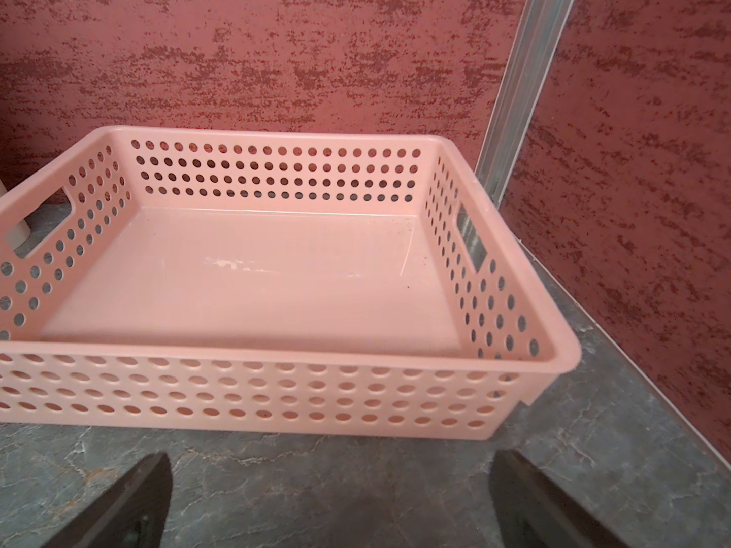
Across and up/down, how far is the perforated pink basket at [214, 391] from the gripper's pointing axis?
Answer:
6 centimeters left and 3 centimeters down.
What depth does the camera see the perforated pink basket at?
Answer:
17 centimeters.
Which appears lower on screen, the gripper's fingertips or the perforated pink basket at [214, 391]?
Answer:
The gripper's fingertips.
